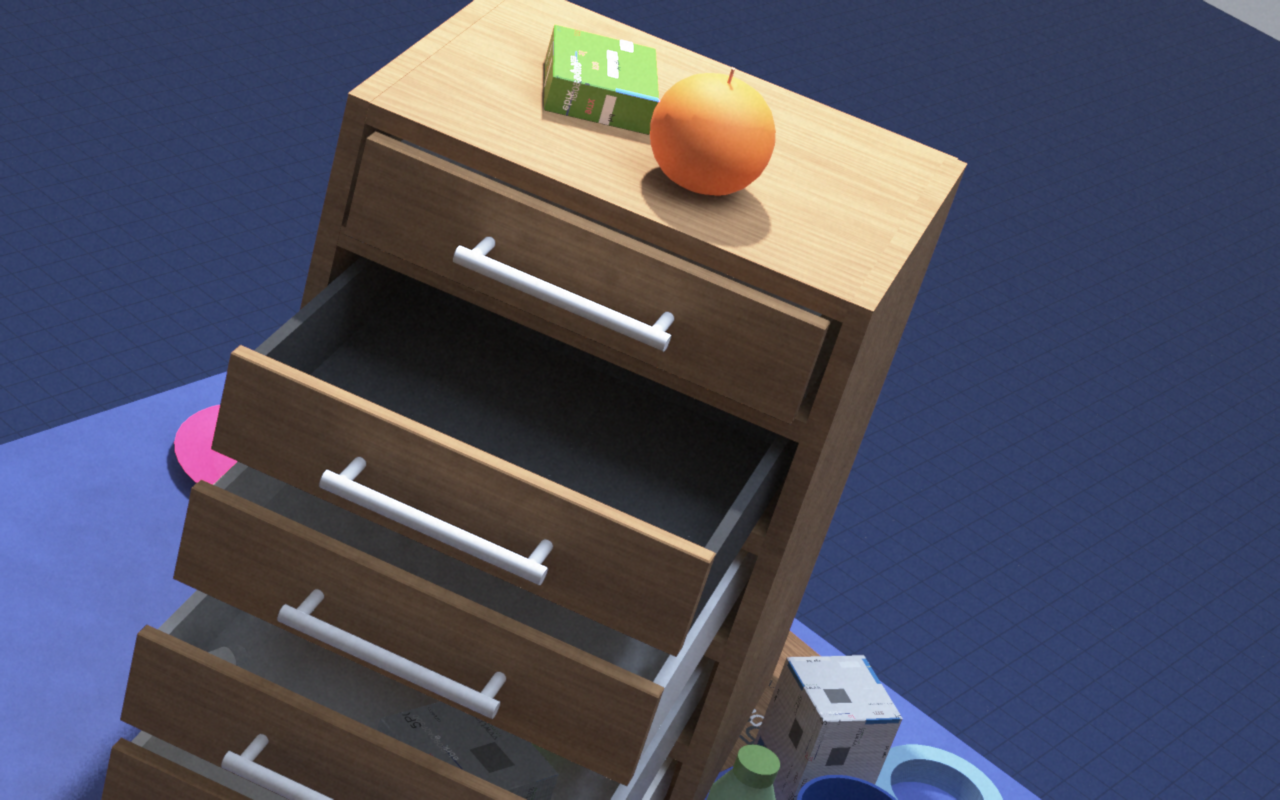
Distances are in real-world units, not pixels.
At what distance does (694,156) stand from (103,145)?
283.7 centimetres

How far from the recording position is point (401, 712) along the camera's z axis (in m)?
1.586

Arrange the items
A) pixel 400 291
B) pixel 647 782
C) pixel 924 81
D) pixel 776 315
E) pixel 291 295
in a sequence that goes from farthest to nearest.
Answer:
pixel 924 81 → pixel 291 295 → pixel 400 291 → pixel 647 782 → pixel 776 315

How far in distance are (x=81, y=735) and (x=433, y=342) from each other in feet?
1.206

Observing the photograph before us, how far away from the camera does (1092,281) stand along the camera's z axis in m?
4.769

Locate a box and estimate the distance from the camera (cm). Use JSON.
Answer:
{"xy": [827, 722], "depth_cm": 172.2}

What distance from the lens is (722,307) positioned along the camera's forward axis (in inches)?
59.51

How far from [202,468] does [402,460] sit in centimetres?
55.2

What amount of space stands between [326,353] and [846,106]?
11.995 feet

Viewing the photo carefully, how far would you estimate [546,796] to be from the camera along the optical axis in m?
1.583

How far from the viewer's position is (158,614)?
1.819 metres

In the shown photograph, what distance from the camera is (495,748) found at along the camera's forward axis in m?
1.580

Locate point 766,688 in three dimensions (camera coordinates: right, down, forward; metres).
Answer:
(0.101, 0.230, 1.940)

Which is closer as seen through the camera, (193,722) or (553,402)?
(193,722)

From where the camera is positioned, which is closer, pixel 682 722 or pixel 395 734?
pixel 395 734

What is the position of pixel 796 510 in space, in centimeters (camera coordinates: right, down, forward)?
(10.1, 7.1, 157.0)

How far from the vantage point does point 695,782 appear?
1.693 metres

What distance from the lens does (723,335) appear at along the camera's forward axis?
4.986 feet
